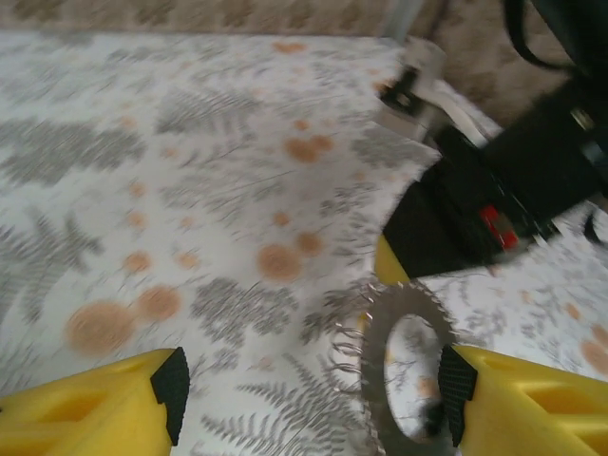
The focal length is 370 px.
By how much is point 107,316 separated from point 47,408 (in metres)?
0.212

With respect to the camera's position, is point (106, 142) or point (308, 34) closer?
point (106, 142)

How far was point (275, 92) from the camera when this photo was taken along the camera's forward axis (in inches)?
20.43

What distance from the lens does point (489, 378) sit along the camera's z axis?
71mm

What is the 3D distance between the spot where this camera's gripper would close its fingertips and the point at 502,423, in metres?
0.043

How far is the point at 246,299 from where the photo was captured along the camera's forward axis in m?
0.300

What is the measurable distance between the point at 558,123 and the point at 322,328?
0.216m

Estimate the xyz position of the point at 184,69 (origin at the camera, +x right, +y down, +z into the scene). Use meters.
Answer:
(-0.160, -0.207, 0.480)

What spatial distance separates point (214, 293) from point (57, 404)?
0.747 ft

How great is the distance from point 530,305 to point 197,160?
15.75 inches

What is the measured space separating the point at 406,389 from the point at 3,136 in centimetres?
40.5

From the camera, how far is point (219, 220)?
1.121 ft

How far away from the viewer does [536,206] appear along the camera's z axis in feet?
0.577

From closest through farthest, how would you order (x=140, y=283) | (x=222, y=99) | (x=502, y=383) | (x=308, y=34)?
(x=502, y=383), (x=140, y=283), (x=222, y=99), (x=308, y=34)

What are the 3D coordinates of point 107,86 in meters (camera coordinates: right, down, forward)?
(-0.222, -0.158, 0.409)

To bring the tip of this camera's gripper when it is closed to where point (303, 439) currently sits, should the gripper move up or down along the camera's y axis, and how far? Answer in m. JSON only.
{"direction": "down", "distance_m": 0.108}

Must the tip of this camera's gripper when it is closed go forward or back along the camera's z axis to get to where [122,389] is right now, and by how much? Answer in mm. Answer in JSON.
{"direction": "back", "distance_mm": 24}

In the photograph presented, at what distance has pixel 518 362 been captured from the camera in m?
0.079

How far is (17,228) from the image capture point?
0.897 ft

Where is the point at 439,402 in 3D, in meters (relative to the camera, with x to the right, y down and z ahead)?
(0.108, 0.141, 0.299)

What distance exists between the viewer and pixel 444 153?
179 millimetres

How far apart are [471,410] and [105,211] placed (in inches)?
12.26

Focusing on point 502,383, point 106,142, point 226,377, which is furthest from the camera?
point 106,142

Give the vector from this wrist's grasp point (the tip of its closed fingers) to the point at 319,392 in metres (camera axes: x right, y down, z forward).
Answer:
(0.007, 0.087, 0.178)

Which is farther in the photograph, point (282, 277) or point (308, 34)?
point (308, 34)

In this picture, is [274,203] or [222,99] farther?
[222,99]

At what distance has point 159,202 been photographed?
332 millimetres
